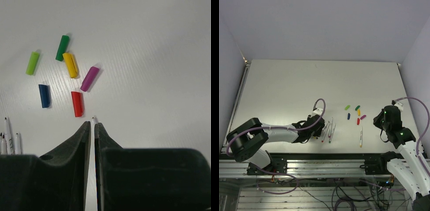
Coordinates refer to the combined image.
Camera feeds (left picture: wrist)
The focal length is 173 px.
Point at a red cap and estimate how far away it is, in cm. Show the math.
Position in the image: (77, 103)
Opposite edges: (76, 91), (79, 117)
Apparent size = √((79 − 76)² + (117 − 91)²) = 26 px
Actual size ≈ 4.0 cm
Distance from the camera = focal length × actual size / apparent size = 173 × 4.0 / 26 = 26.6 cm
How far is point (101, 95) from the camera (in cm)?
26.7
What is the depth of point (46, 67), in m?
0.300
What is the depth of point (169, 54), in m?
0.232
